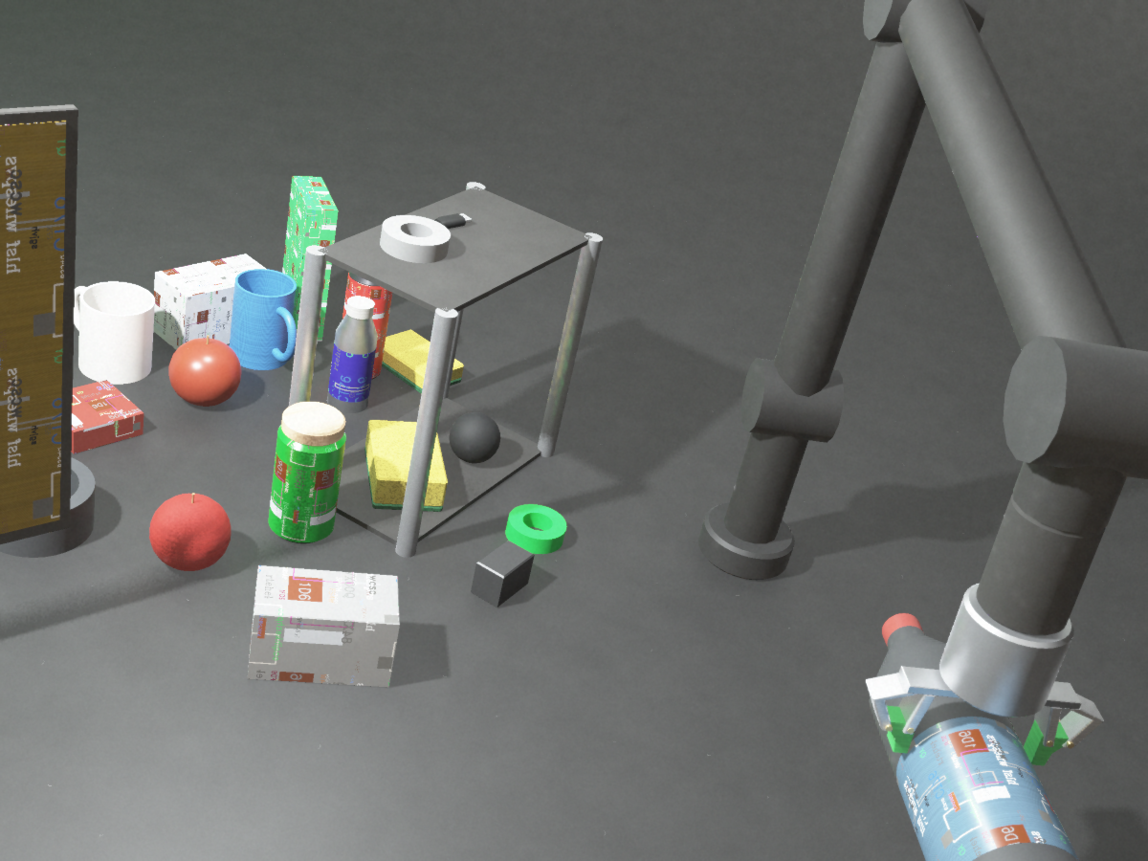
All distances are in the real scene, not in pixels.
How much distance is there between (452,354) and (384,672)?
50.6 cm

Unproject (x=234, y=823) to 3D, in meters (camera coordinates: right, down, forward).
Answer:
(-0.263, 0.304, 1.113)

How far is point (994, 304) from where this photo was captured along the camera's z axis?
90.22 inches

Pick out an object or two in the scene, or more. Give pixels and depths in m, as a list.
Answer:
- block (502, 573): 1.382 m
- box (102, 416): 1.490 m

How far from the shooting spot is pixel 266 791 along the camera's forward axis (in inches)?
45.12

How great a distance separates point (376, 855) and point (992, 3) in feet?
12.315

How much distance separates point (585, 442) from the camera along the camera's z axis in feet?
5.547

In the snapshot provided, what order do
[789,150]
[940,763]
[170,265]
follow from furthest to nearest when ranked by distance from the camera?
1. [789,150]
2. [170,265]
3. [940,763]

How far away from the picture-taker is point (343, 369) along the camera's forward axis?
1613 mm

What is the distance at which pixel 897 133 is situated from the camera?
127.4cm

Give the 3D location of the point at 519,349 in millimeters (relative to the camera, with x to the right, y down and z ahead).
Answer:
(-70, -104, 1852)

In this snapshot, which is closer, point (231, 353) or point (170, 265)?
point (231, 353)

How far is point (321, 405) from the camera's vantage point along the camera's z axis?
4.585 feet

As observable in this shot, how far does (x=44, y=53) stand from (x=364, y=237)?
50.42 inches

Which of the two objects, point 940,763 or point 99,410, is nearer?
point 940,763

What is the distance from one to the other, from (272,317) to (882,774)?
2.759 ft

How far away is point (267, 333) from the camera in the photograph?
1.659m

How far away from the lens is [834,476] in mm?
1738
